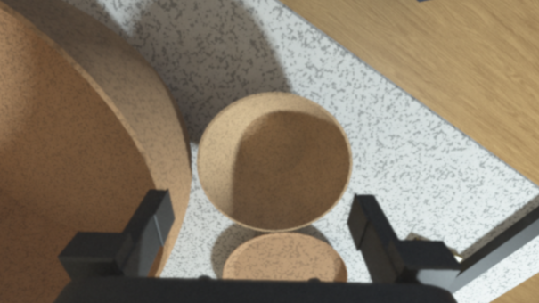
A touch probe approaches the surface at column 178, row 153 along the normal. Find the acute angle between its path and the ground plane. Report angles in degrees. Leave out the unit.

4

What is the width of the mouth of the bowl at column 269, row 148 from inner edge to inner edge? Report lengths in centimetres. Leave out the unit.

10.7

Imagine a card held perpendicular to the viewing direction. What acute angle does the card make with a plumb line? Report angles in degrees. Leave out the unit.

67

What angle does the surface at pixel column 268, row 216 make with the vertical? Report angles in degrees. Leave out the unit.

22

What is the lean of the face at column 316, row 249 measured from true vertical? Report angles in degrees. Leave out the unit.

89

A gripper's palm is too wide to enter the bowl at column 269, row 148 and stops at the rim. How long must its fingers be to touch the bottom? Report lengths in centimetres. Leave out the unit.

5.0

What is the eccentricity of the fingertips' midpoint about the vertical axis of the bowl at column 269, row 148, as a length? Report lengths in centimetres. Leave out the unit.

1.1

